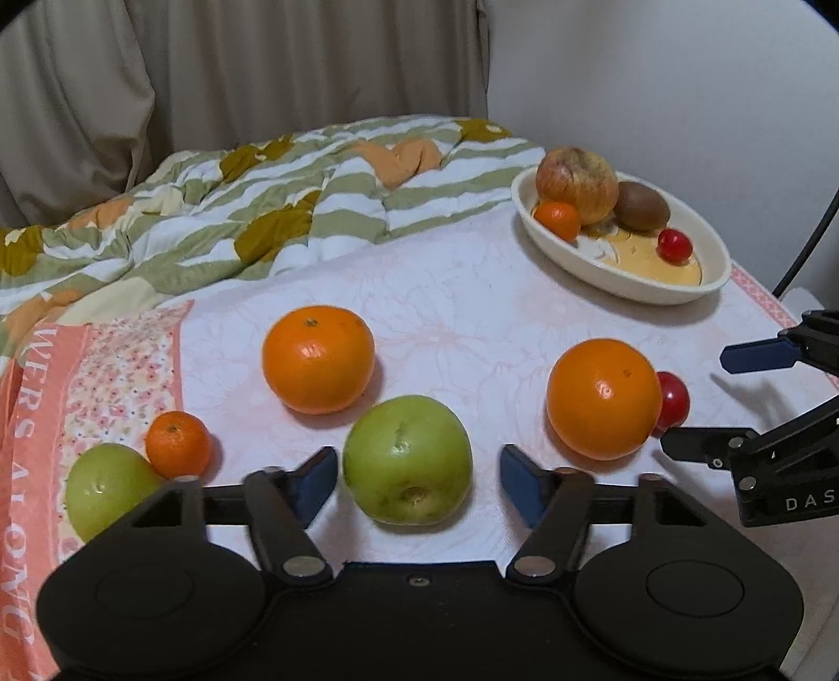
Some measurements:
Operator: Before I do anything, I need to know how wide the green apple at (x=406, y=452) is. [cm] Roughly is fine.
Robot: 5 cm
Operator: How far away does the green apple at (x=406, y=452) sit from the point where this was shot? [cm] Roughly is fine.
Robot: 14 cm
